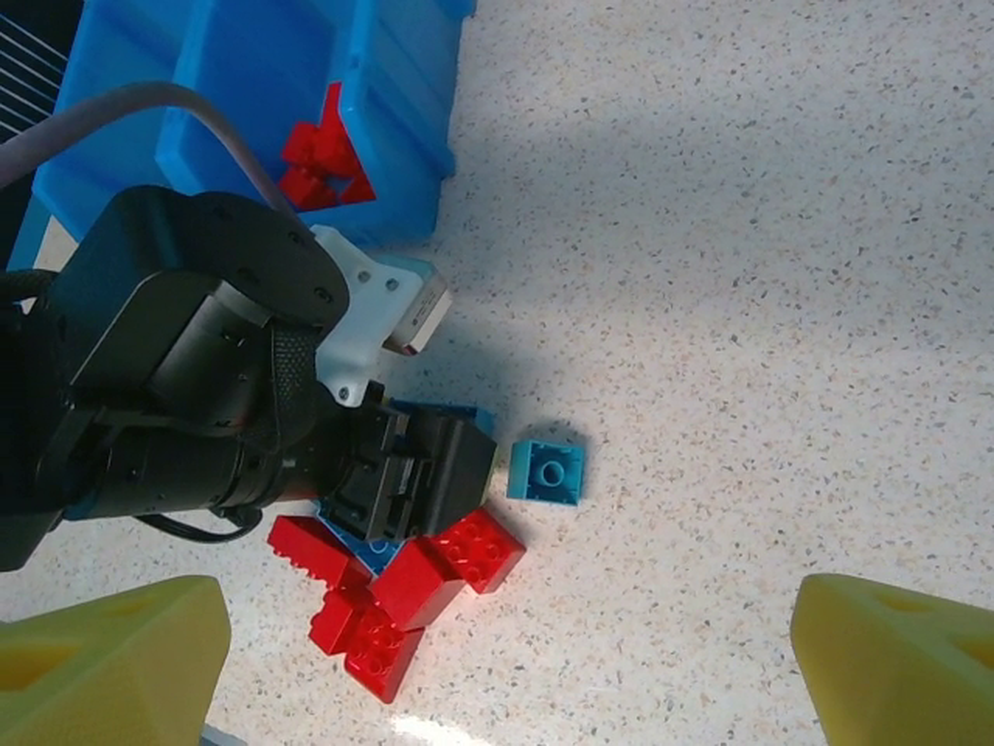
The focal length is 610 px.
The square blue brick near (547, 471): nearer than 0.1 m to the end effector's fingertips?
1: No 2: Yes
1
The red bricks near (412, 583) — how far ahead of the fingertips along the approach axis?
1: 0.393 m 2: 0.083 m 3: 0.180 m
3
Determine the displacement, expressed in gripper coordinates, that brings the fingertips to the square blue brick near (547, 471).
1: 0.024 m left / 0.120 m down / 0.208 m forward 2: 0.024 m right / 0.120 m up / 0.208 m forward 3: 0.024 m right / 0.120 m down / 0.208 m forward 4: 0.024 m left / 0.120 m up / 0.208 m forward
3
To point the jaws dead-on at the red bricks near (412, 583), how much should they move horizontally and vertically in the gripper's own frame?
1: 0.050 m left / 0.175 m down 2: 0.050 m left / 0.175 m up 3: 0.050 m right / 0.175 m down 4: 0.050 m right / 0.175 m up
1
